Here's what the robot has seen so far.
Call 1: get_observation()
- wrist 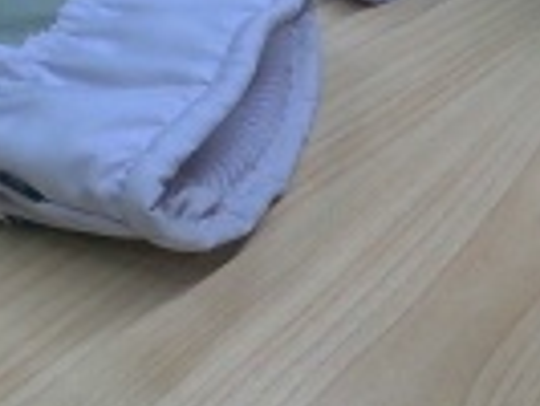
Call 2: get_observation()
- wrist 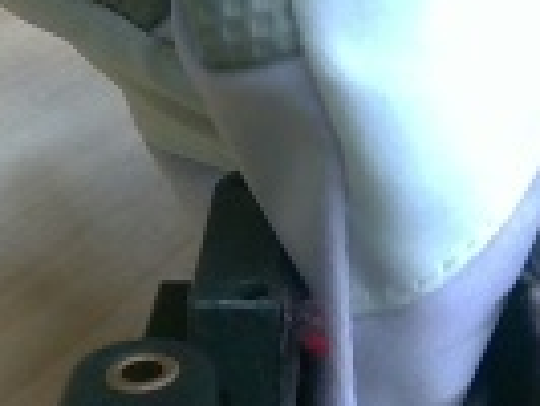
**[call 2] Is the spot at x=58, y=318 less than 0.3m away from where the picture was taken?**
yep

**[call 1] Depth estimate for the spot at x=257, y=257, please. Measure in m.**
0.195m

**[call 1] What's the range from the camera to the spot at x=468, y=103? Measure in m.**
0.248m

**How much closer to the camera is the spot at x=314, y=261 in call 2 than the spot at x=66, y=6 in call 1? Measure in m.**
0.142m

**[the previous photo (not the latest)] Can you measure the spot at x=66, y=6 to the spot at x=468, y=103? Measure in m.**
0.112m

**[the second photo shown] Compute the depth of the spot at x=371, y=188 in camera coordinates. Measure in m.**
0.076m

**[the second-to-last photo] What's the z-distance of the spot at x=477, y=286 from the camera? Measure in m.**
0.188m

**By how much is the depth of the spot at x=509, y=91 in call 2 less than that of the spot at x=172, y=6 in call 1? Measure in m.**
0.145m

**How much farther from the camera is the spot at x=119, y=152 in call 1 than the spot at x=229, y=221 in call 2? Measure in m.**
0.080m

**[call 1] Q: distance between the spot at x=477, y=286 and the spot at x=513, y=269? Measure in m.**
0.010m

